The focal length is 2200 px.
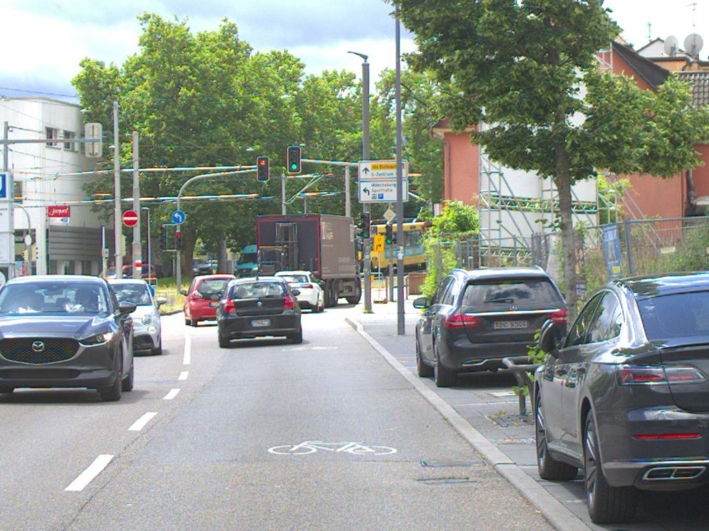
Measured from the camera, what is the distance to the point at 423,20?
20625mm

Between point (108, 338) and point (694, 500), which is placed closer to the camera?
point (694, 500)

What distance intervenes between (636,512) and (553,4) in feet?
28.2

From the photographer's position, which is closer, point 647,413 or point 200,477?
point 647,413

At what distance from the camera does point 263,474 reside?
1637 cm

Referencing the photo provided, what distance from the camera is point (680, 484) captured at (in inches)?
463

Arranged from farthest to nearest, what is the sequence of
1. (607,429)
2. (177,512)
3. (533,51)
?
(533,51)
(177,512)
(607,429)

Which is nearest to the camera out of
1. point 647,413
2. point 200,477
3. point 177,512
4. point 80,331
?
point 647,413

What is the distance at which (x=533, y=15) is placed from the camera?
20303mm

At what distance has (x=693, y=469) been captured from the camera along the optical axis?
11634 millimetres

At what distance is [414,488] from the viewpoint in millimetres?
15262

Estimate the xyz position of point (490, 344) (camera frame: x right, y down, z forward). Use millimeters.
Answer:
(1627, 941, 26515)

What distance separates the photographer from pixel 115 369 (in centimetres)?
2583

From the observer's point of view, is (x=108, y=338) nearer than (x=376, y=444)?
No

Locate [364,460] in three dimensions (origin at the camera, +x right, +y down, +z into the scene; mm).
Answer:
(78, 1548, 17628)

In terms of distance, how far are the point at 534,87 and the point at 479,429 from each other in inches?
125

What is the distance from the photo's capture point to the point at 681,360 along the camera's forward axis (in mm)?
11802

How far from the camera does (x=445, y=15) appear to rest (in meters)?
20.4

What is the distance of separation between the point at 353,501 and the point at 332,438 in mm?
5208

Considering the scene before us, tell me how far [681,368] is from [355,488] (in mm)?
3977

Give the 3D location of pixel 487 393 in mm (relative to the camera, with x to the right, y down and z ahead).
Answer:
(1542, 1485, 25570)

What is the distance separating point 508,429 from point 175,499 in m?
6.19

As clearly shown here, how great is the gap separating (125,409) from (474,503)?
389 inches
